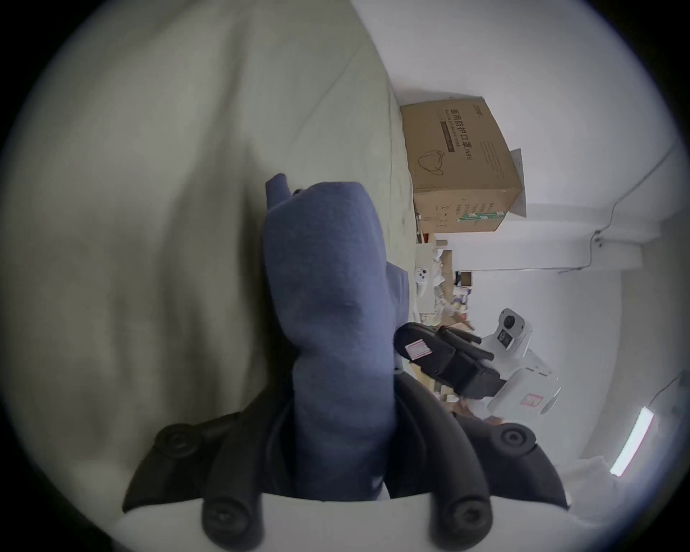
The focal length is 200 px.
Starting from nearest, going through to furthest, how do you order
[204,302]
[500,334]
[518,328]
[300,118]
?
[204,302] → [300,118] → [518,328] → [500,334]

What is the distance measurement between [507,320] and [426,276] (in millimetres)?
544

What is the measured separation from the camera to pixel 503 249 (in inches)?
96.03

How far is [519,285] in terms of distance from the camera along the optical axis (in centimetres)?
231.8

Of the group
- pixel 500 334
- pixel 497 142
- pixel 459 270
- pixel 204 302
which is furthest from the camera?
pixel 459 270

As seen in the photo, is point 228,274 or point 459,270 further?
point 459,270

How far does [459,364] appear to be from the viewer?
0.538ft

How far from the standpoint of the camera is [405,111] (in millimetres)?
830

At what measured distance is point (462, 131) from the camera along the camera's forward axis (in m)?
0.70

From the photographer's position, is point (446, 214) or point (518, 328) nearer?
point (518, 328)

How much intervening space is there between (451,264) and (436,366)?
6.016 ft

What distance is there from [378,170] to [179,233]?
28.7 centimetres

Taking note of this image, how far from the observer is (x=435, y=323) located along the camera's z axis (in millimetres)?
957

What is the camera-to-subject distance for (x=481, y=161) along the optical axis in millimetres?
658

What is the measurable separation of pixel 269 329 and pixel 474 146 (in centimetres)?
104.0

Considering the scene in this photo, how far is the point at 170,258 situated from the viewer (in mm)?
49

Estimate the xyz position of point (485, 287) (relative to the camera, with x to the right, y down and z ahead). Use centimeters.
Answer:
(205.3, 15.0, 254.2)

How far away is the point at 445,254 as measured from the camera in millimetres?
1731

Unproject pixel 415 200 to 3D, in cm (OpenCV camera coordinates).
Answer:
(31.2, -33.7, 82.9)

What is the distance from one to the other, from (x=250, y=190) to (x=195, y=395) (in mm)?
87

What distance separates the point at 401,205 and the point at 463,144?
629 millimetres

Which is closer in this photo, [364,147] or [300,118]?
[300,118]

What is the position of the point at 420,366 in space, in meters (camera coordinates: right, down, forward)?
(0.076, 0.091, 0.186)
